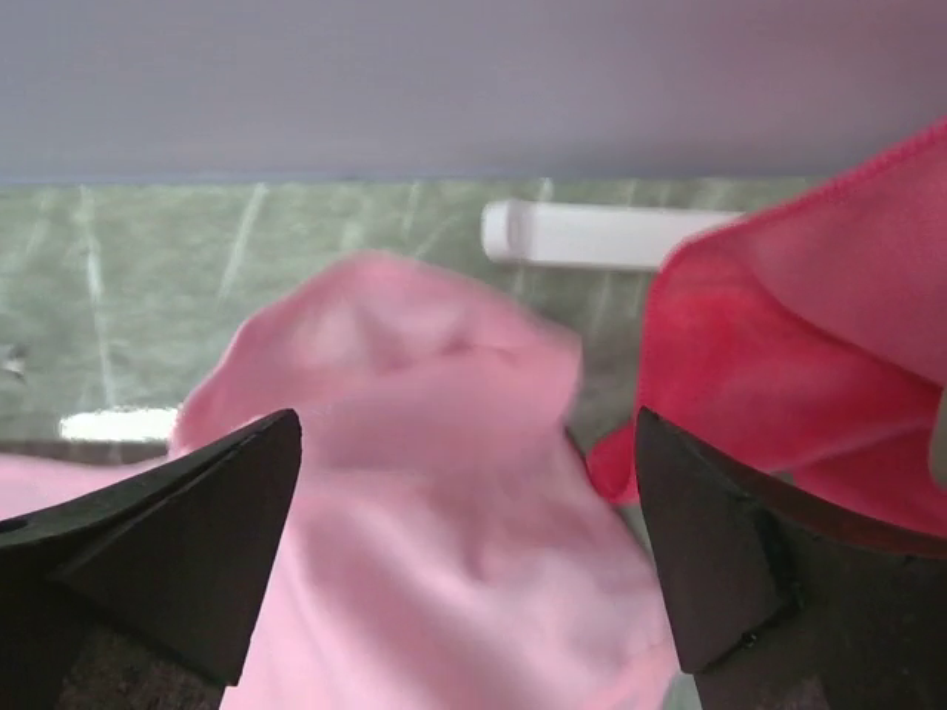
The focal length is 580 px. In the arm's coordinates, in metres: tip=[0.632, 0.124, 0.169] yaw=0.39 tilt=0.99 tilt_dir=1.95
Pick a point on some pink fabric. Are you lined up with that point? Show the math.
Pink fabric: pixel (455, 573)
Spot straight below the gripper: (472, 422)
Error right in the picture ≈ -0.008 m
Error up in the picture ≈ -0.073 m
Picture right, in the arm's axes = (cos(yaw), sin(yaw)) = (cos(0.39), sin(0.39)) = (0.925, 0.380)
Picture up, in the arm's axes = (-sin(yaw), cos(yaw)) = (-0.380, 0.925)
Move = error right × picture right + error up × picture up = -0.008 × (0.925, 0.380) + (-0.073) × (-0.380, 0.925) = (0.020, -0.071) m
Target = tip + move = (0.632, 0.124) + (0.020, -0.071) = (0.652, 0.053) m
Distance to move = √(0.020² + (-0.071)²) = 0.074 m
Lined up (within 0.02 m)? 0.074 ≥ 0.02, so no
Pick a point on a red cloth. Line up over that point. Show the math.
Red cloth: pixel (793, 346)
Spot straight below the gripper: (472, 422)
Error right in the picture ≈ 0.156 m
Error up in the picture ≈ 0.037 m
Picture right, in the arm's axes = (cos(yaw), sin(yaw)) = (cos(0.39), sin(0.39)) = (0.925, 0.380)
Picture up, in the arm's axes = (-sin(yaw), cos(yaw)) = (-0.380, 0.925)
Move = error right × picture right + error up × picture up = 0.156 × (0.925, 0.380) + 0.037 × (-0.380, 0.925) = (0.130, 0.094) m
Target = tip + move = (0.632, 0.124) + (0.130, 0.094) = (0.762, 0.218) m
Distance to move = √(0.130² + 0.094²) = 0.160 m
Lined up before the move (within 0.02 m)? 0.160 ≥ 0.02, so no
